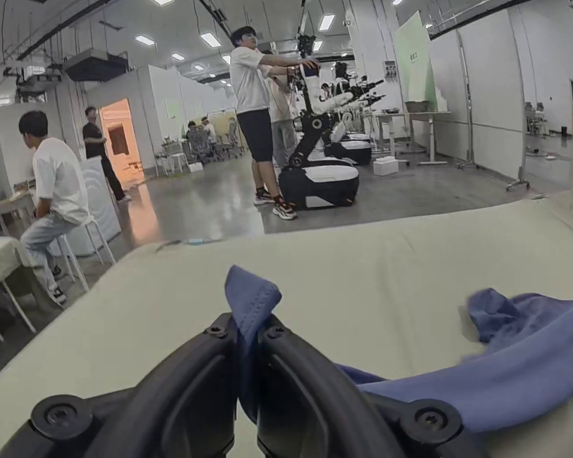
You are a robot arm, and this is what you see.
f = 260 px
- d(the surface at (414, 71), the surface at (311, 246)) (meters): 3.94
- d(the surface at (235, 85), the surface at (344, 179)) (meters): 1.26
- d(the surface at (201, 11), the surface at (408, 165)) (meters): 6.58
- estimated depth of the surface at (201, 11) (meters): 4.95
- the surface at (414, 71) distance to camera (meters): 3.13
